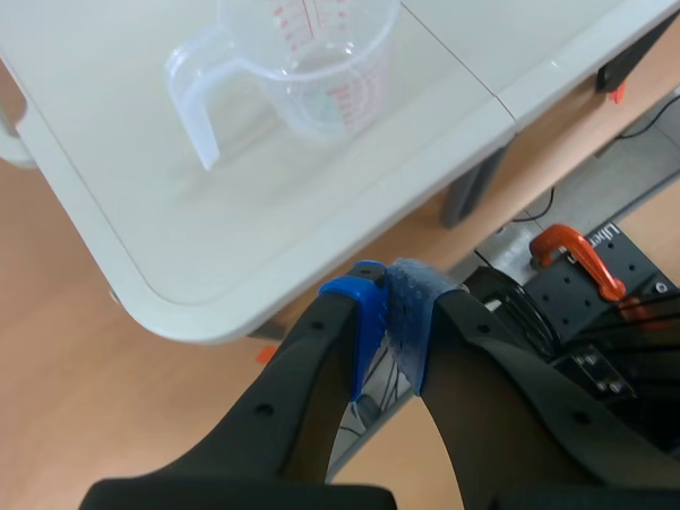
the spot at pixel <177, 353> farther than the spot at pixel <380, 178> by ... 21.0 cm
the spot at pixel <49, 245> distance from lens ... 54.0 cm
more distant of the spot at pixel <551, 338> / the spot at pixel <117, 118> ... the spot at pixel <551, 338>
larger camera distance the spot at pixel <622, 444> or the spot at pixel <558, 62> ... the spot at pixel <558, 62>
the spot at pixel <177, 353> → the spot at pixel <551, 338> length ... 39.2 cm
